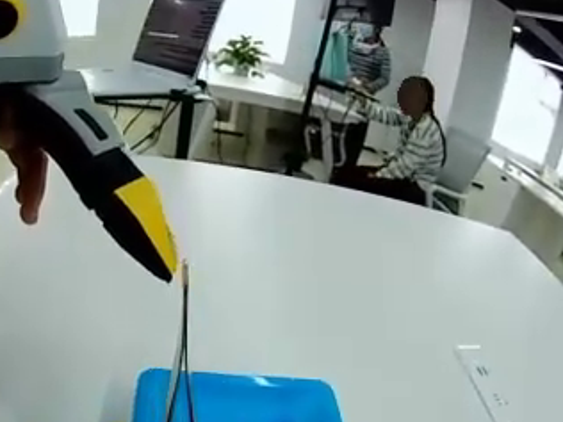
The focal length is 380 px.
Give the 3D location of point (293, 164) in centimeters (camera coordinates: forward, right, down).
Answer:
(237.1, 7.9, -29.1)

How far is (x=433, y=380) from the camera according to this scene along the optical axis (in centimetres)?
33.2

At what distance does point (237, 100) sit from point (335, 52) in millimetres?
660

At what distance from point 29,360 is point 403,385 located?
324 millimetres

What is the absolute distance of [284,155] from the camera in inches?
111.28

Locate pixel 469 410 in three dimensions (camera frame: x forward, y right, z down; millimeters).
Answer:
(305, 202, 182)

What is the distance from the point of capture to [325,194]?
28.25 inches

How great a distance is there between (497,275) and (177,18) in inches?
34.26

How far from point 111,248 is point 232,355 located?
0.185 m

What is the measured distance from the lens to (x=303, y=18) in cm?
396.7

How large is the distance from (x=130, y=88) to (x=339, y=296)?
0.550 meters

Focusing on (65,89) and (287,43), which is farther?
(287,43)

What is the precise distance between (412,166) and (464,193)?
0.400m

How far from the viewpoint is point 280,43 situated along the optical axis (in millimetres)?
4036

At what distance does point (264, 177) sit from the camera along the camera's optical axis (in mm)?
714

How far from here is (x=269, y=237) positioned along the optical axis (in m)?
0.495

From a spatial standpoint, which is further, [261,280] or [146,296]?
[261,280]

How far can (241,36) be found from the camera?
9.873ft

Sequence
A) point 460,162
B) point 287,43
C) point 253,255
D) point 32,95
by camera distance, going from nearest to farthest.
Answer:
point 32,95
point 253,255
point 460,162
point 287,43

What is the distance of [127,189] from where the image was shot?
162 mm

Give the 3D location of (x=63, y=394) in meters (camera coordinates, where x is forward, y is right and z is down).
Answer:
(0.202, -0.144, 0.125)

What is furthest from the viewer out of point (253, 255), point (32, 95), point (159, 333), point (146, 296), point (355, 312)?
point (253, 255)

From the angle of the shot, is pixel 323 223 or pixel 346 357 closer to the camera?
pixel 346 357
